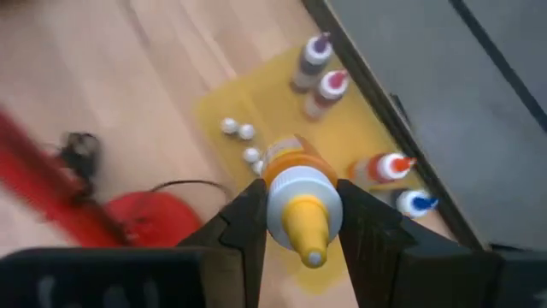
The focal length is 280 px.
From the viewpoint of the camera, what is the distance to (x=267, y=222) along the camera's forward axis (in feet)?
0.312

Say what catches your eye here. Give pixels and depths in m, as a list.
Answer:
- yellow bottle [297,197]: 0.092 m

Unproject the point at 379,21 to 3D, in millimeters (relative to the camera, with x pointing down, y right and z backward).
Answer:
(-710, 576, -1469)

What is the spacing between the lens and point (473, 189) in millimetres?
1362

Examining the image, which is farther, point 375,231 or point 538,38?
point 538,38

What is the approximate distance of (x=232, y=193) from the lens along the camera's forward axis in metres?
0.365

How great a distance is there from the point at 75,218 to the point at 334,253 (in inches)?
11.54

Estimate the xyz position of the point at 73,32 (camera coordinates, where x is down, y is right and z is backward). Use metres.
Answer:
(-0.168, -0.272, -0.375)

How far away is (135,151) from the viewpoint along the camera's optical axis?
360 millimetres

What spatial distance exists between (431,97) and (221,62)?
4.505 ft

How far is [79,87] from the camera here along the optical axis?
0.365 meters

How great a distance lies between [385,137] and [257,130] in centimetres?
18.6

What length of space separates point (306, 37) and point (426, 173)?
26.3 centimetres

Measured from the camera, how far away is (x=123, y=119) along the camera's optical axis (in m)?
0.365

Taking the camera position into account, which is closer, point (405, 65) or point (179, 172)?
point (179, 172)

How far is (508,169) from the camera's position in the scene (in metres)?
1.403

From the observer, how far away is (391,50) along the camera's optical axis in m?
1.446
